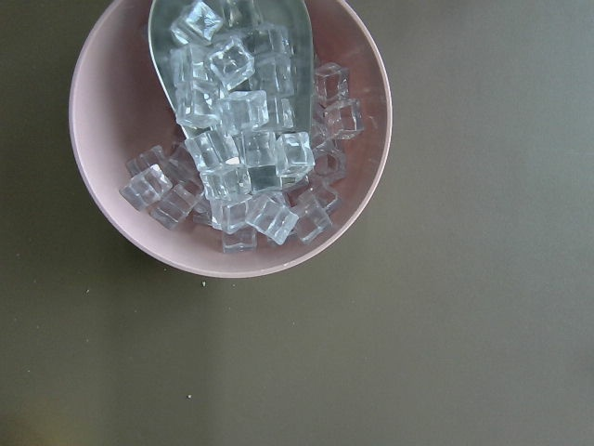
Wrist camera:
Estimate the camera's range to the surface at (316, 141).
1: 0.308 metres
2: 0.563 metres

1

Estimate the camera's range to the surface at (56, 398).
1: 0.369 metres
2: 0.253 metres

1

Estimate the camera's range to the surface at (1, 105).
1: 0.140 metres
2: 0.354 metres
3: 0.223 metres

2

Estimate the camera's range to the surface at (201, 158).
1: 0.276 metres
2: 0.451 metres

1

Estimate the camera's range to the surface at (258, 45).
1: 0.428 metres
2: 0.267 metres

2

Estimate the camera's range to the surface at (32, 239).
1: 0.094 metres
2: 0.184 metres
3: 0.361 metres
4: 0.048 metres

3

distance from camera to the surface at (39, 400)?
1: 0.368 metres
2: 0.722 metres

1

